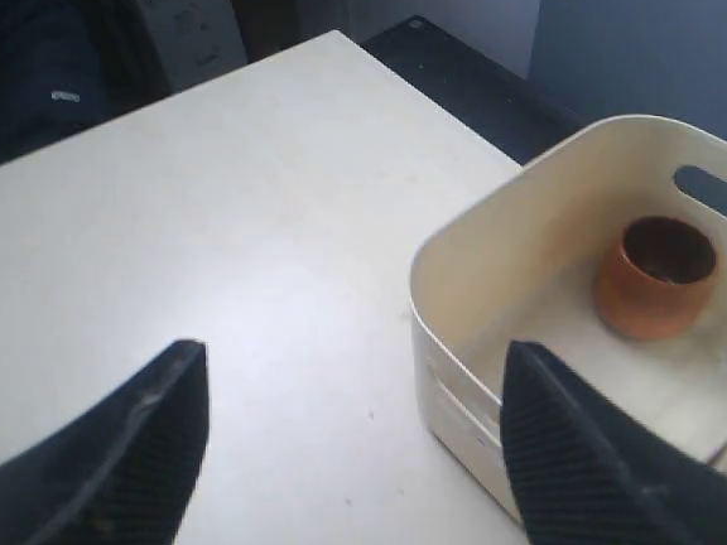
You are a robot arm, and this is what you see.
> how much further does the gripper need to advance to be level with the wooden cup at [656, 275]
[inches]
Estimated 11.7 inches.
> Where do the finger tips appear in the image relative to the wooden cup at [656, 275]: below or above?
The finger tips appear below the wooden cup at [656, 275] in the image.
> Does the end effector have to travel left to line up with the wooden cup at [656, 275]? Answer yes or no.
No
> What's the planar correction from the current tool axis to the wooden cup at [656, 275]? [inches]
It's 8.4 inches right and 4.8 inches down.
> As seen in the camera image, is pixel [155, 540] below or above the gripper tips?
Pixel [155, 540] appears below the gripper tips in the camera image.
